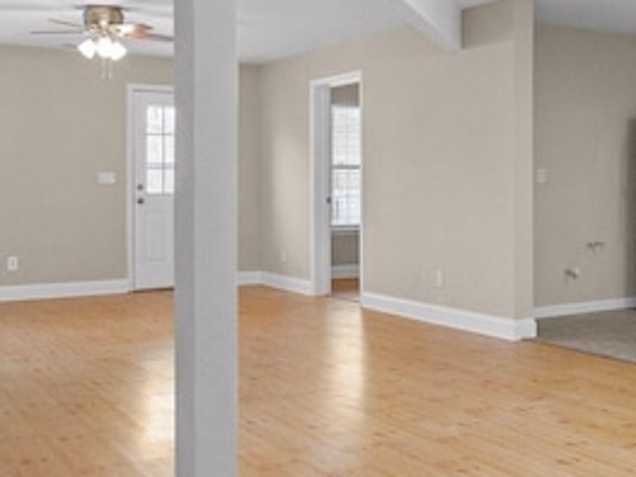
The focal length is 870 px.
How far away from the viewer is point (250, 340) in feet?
22.1

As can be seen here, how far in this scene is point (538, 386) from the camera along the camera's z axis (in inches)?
196

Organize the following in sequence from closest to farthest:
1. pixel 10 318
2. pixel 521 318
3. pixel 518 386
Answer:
pixel 518 386 → pixel 521 318 → pixel 10 318

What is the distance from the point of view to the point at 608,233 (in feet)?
25.3

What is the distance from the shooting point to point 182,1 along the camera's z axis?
2.64 metres

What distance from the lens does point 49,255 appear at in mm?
9511

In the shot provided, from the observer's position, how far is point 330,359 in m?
5.94

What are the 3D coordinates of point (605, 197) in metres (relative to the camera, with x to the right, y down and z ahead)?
(2.66, -0.38, 7.71)

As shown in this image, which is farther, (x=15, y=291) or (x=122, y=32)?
(x=15, y=291)

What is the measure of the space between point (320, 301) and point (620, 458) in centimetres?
530

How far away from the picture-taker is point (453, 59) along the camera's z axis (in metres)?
6.99

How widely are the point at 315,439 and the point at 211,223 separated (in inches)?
71.8

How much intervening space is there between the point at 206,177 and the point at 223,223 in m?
0.14

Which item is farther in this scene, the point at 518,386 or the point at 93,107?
the point at 93,107

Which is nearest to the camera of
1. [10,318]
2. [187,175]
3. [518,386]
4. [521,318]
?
[187,175]

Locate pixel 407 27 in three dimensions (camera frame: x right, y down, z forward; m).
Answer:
(0.79, -1.85, 7.53)

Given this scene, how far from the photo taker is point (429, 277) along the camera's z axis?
7389 millimetres

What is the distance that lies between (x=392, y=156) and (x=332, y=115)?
6.97ft

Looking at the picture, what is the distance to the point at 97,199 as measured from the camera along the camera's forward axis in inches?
381

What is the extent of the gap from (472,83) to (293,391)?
3.01 metres

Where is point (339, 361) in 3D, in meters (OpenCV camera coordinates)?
(0.16, 0.81, 5.85)

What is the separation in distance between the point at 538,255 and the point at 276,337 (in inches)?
92.8

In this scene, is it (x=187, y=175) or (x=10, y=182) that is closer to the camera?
(x=187, y=175)
